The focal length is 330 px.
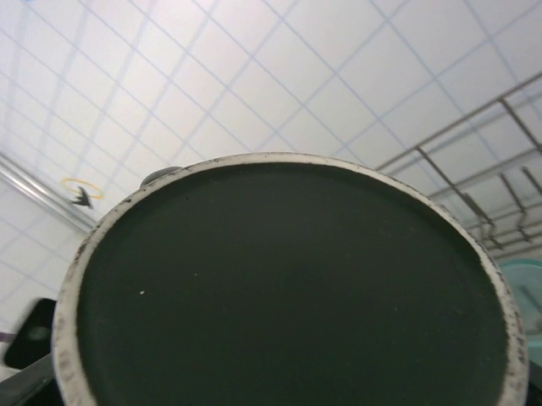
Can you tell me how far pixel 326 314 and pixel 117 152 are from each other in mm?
638

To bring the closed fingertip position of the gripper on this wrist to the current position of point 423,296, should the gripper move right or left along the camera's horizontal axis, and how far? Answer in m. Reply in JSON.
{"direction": "right", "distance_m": 0.042}

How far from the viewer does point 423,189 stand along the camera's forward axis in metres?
0.476

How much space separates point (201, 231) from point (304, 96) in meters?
0.378

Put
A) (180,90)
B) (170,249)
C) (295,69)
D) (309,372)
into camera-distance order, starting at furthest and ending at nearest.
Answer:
(180,90) → (295,69) → (170,249) → (309,372)

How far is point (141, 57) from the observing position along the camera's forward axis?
19.13 inches

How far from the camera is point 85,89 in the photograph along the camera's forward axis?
1.823ft

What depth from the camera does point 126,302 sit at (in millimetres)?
86

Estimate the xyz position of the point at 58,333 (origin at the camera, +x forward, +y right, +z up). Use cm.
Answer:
(7.6, -5.0, -3.0)

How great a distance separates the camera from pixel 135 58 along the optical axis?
19.31 inches

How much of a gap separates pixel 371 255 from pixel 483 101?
372 millimetres

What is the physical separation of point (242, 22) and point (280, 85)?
0.090 meters

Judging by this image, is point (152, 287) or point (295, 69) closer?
point (152, 287)

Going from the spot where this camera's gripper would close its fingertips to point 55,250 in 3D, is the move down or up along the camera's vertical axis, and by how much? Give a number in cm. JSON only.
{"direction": "down", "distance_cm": 7.4}

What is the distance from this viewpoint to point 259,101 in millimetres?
474

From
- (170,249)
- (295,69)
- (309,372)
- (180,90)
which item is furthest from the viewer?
(180,90)

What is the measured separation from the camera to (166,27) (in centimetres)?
44.6

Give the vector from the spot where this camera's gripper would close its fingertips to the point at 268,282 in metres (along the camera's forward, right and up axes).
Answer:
(0.002, -0.004, 0.012)

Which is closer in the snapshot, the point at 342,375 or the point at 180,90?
the point at 342,375

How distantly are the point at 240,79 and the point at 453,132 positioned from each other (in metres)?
0.289

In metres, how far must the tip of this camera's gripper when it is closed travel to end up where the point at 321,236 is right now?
0.032

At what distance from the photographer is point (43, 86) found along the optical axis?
57.9cm

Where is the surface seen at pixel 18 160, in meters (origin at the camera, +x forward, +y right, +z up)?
(0.741, -0.580, 0.098)

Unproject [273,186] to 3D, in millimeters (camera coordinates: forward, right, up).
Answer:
(123, 0, 6)

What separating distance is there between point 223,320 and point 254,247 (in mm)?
26

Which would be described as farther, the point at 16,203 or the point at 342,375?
the point at 16,203

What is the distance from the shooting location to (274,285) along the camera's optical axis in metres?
0.096
